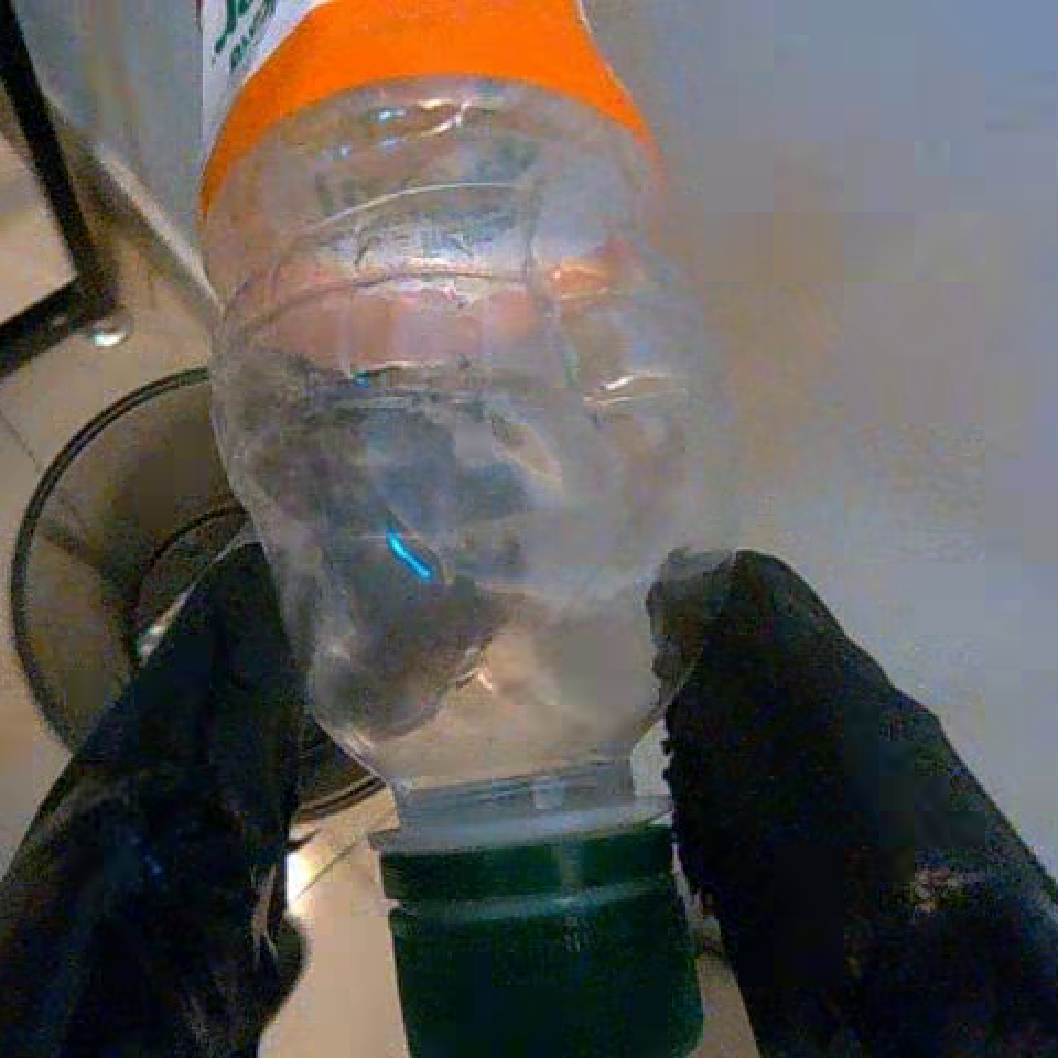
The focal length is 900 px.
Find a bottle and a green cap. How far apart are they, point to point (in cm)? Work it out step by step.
Bottle: at (468, 408), depth ≈ 7.9 cm
Green cap: at (536, 948), depth ≈ 7.1 cm
Difference across the image ≈ 4.4 cm
Depth difference = 7.9 - 7.1 = 0.8 cm
Distance = sqrt(difference across the image^2 + depth difference^2) = sqrt(4.4^2 + 0.8^2) = 4.5 cm
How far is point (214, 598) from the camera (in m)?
0.082
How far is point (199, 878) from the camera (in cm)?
6.6
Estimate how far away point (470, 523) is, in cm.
7.8
